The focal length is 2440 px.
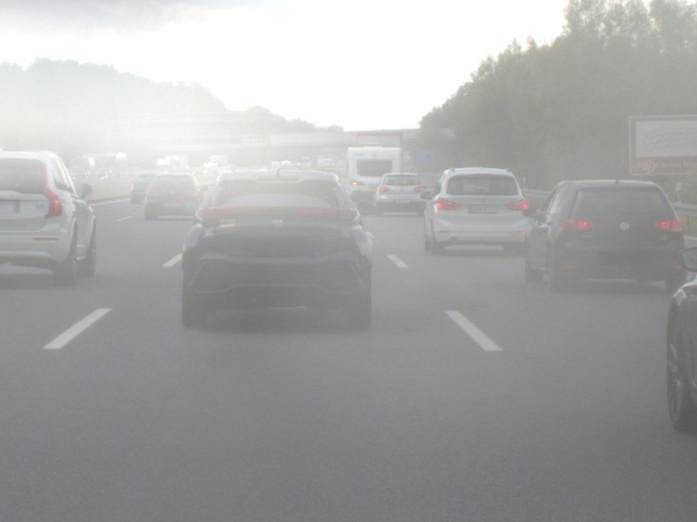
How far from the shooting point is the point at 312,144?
21.6 metres

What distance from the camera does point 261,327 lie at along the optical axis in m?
21.5

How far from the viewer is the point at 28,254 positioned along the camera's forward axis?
96.3 feet

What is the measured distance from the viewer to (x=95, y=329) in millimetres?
23944

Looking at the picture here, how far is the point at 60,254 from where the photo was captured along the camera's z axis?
29469 mm

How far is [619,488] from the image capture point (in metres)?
12.2
